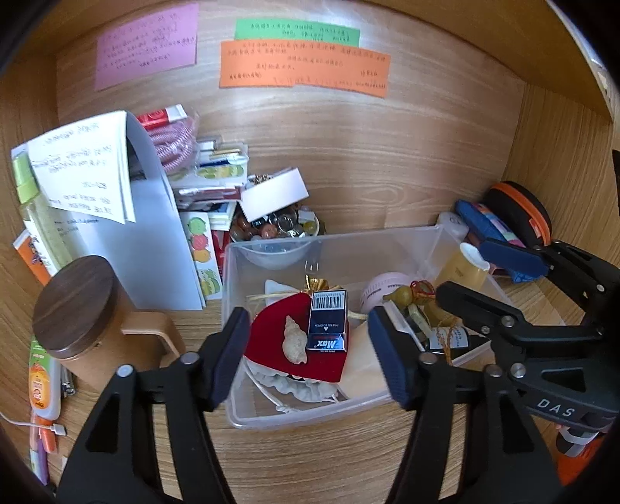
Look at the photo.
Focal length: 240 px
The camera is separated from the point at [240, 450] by 13.5 cm.
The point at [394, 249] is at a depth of 26.9 cm.
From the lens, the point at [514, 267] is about 12.3 cm away.
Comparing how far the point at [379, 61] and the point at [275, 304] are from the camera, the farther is the point at [379, 61].
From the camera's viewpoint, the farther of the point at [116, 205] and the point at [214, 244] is the point at [214, 244].
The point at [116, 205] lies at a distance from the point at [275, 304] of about 13.7 cm.
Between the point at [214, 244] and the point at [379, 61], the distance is 29.6 cm.
